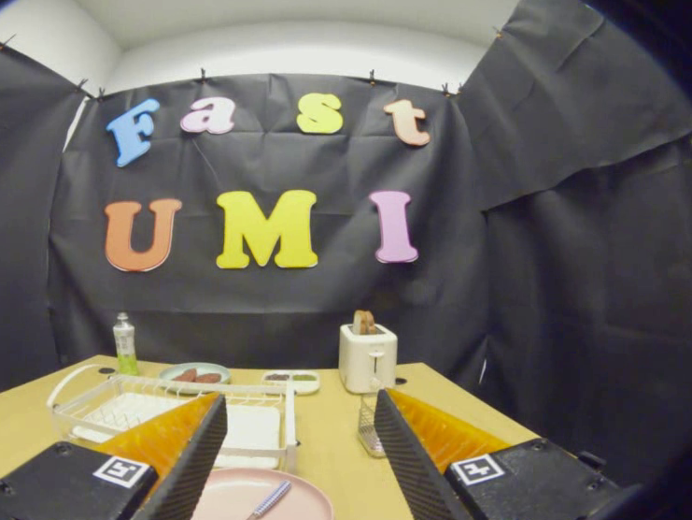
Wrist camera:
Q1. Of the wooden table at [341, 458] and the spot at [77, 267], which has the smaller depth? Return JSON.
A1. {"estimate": "wooden table at [341, 458]"}

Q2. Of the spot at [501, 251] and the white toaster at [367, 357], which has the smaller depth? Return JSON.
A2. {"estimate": "white toaster at [367, 357]"}

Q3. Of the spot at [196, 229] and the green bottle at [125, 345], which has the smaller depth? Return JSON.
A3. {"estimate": "green bottle at [125, 345]"}

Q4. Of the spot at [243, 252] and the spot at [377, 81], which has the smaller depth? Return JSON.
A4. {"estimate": "spot at [243, 252]"}

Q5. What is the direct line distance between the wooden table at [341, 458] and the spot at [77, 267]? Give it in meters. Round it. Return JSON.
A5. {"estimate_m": 1.11}

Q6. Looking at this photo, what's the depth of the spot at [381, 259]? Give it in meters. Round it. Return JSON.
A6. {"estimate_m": 1.07}

